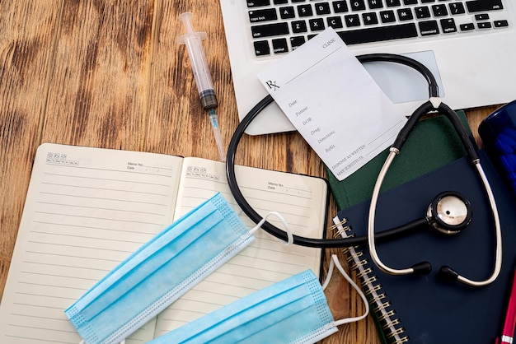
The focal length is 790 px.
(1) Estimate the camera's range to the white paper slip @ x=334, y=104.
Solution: 31.6 inches
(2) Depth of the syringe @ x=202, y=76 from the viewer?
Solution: 31.8 inches
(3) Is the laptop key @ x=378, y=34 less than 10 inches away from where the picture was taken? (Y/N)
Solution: N
